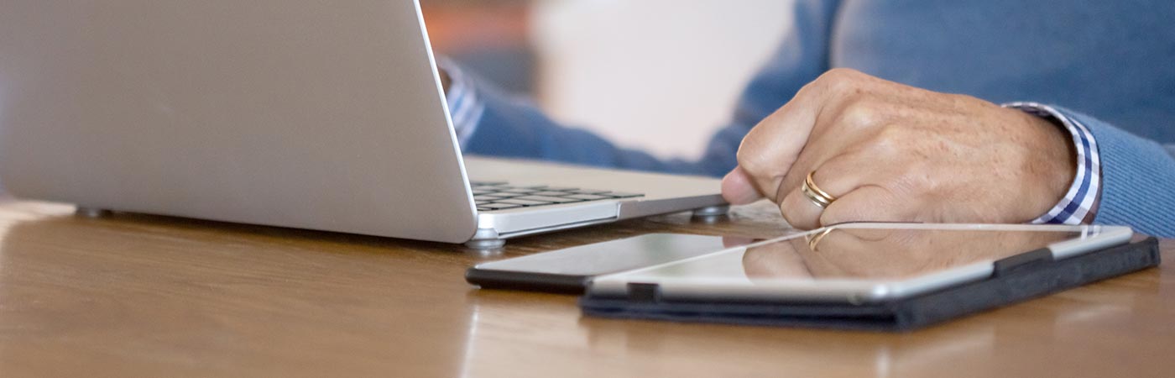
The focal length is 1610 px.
Query: So how far away from us is the laptop keyboard in this picture?
Result: 97.8 centimetres.
Query: The length of the tablet screen at pixel 861,254 is what?
Result: My estimate is 19.6 centimetres.
Query: dist the plaid cuff at pixel 1084,169 to the black tablet case at pixel 895,313?
Result: Roughly 42.5 centimetres in a straight line.
